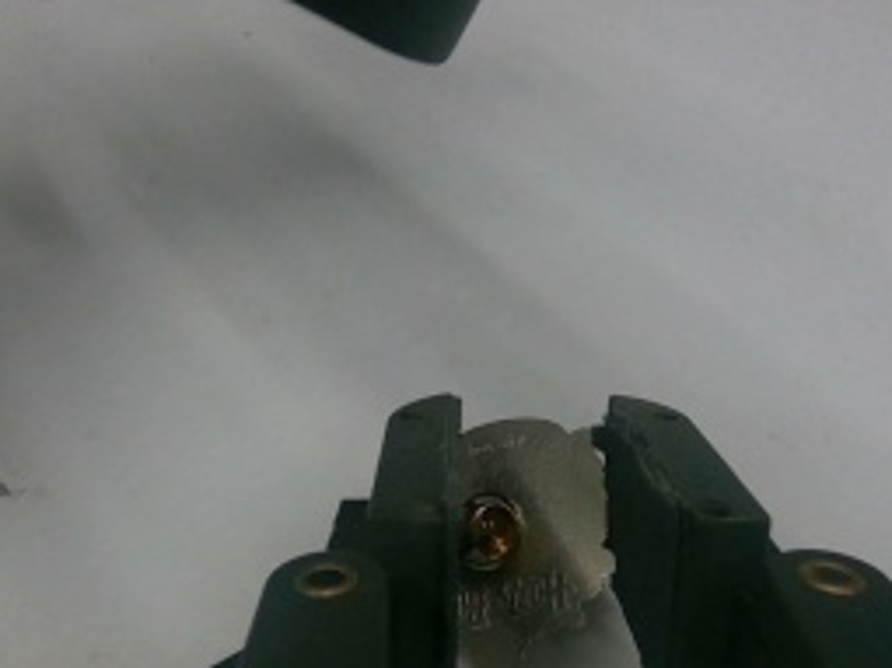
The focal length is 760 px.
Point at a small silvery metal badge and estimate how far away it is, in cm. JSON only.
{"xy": [529, 522], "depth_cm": 9.2}
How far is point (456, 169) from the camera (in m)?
0.17
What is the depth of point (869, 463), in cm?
12.3
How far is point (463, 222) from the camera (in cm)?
16.3
